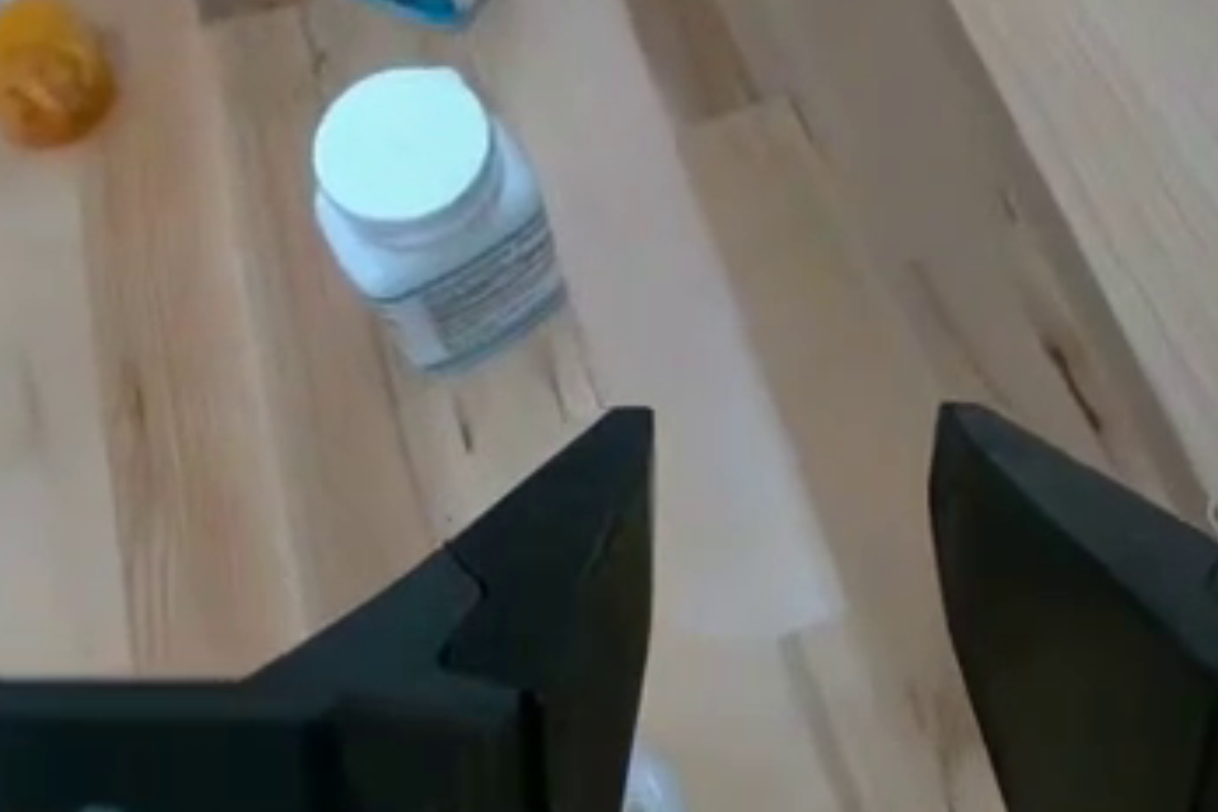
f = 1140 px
The breadth of the small white bottle near (432, 201) is about 48 mm.
